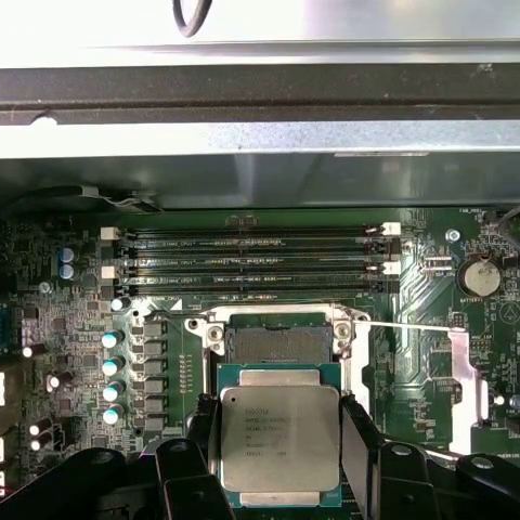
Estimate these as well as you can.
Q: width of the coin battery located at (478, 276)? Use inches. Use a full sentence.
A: The coin battery located at (478, 276) has a width of 0.9 inches.
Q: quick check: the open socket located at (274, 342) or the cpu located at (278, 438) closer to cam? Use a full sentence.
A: Looking at the open socket located at (274, 342) and the cpu located at (278, 438), what sits nearer the lens is the cpu.
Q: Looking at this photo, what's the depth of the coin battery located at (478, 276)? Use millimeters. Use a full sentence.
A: In this image, the depth of the coin battery located at (478, 276) is roughly 236 millimeters.
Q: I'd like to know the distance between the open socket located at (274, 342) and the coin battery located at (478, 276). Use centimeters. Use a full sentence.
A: The open socket located at (274, 342) and the coin battery located at (478, 276) are 11.8 centimeters apart.
